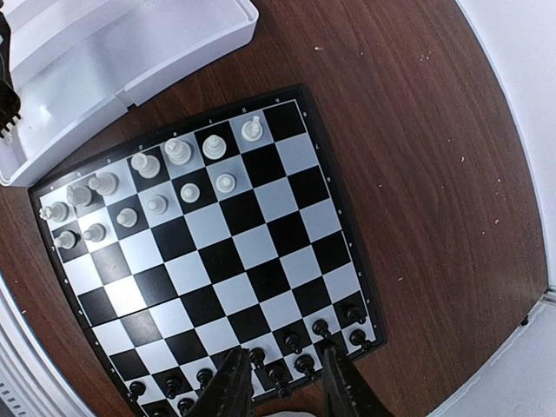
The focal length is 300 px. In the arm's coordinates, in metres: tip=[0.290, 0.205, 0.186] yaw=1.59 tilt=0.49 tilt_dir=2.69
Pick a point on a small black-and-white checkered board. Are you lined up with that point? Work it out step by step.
Small black-and-white checkered board: at (213, 275)
Where the gripper would land: (243, 273)
Offset right in the picture ≈ -0.026 m
Offset up in the picture ≈ -0.002 m
Picture right, in the arm's axes = (cos(yaw), sin(yaw)) = (cos(1.59), sin(1.59)) = (-0.019, 1.000)
Picture up, in the arm's axes = (-sin(yaw), cos(yaw)) = (-1.000, -0.019)
Move = offset right · picture right + offset up · picture up = -0.026 · (-0.019, 1.000) + (-0.002) · (-1.000, -0.019) = (0.002, -0.026) m
Goal = tip + move = (0.290, 0.205) + (0.002, -0.026) = (0.292, 0.179) m
Distance to move = √(0.002² + (-0.026)²) = 0.026 m
Lined up (within 0.02 m)? 0.026 ≥ 0.02, so no
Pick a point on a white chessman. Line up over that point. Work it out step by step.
White chessman: at (252, 129)
Where the gripper would land: (243, 273)
Offset right in the picture ≈ 0.006 m
Offset up in the picture ≈ 0.117 m
Picture right, in the arm's axes = (cos(yaw), sin(yaw)) = (cos(1.59), sin(1.59)) = (-0.019, 1.000)
Picture up, in the arm's axes = (-sin(yaw), cos(yaw)) = (-1.000, -0.019)
Move = offset right · picture right + offset up · picture up = 0.006 · (-0.019, 1.000) + 0.117 · (-1.000, -0.019) = (-0.117, 0.004) m
Goal = tip + move = (0.290, 0.205) + (-0.117, 0.004) = (0.173, 0.209) m
Distance to move = √((-0.117)² + 0.004²) = 0.117 m
Lined up already (within 0.02 m)? 0.117 ≥ 0.02, so no
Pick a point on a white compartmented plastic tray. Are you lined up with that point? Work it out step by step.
White compartmented plastic tray: at (105, 56)
Where the gripper would land: (243, 273)
Offset right in the picture ≈ -0.138 m
Offset up in the picture ≈ 0.207 m
Picture right, in the arm's axes = (cos(yaw), sin(yaw)) = (cos(1.59), sin(1.59)) = (-0.019, 1.000)
Picture up, in the arm's axes = (-sin(yaw), cos(yaw)) = (-1.000, -0.019)
Move = offset right · picture right + offset up · picture up = -0.138 · (-0.019, 1.000) + 0.207 · (-1.000, -0.019) = (-0.204, -0.142) m
Goal = tip + move = (0.290, 0.205) + (-0.204, -0.142) = (0.086, 0.063) m
Distance to move = √((-0.204)² + (-0.142)²) = 0.249 m
Lined up (within 0.02 m)? 0.249 ≥ 0.02, so no
